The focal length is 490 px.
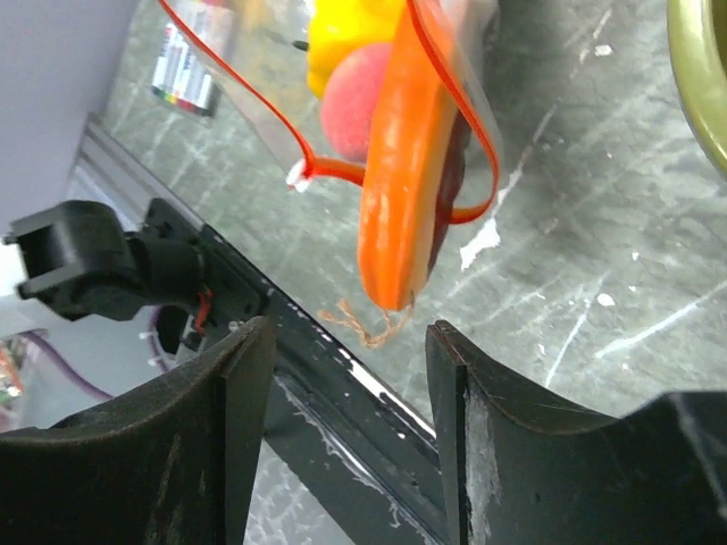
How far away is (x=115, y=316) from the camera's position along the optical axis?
0.409 m

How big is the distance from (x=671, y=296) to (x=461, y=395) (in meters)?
0.219

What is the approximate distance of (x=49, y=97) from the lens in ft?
1.872

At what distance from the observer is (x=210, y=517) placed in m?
0.090

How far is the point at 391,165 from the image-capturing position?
0.196 m

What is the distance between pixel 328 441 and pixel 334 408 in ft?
0.084

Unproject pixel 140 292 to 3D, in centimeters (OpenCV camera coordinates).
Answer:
(-18.2, 1.6, 40.1)

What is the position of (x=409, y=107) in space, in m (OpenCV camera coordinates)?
(0.018, -0.064, 0.190)

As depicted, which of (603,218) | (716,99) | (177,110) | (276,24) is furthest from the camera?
(177,110)

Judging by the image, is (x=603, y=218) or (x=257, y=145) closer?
(x=603, y=218)

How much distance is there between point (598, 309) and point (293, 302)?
23.6 centimetres

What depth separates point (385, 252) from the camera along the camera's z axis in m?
0.209

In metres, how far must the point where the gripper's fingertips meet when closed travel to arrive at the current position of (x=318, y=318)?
0.252

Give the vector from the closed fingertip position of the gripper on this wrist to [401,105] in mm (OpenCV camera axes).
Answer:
(19, -83, 42)

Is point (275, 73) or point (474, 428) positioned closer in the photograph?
point (474, 428)

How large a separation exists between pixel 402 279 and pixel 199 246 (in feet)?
1.022

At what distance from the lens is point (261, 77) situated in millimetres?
440

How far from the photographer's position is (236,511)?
0.351ft

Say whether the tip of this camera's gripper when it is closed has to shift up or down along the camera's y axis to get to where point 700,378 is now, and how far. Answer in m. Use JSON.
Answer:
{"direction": "down", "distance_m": 0.036}

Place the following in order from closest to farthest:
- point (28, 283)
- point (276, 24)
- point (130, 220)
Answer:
point (28, 283) < point (276, 24) < point (130, 220)

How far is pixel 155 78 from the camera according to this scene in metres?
0.517

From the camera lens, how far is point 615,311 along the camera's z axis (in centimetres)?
27.2

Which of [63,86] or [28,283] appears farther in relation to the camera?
[63,86]

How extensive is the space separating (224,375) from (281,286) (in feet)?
1.079

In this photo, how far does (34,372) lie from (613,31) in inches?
31.81

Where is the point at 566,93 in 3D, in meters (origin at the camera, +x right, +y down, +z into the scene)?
(0.120, -0.106, 0.288)

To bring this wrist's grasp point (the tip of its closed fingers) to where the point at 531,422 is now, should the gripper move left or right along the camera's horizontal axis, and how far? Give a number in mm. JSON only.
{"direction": "right", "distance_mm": 28}
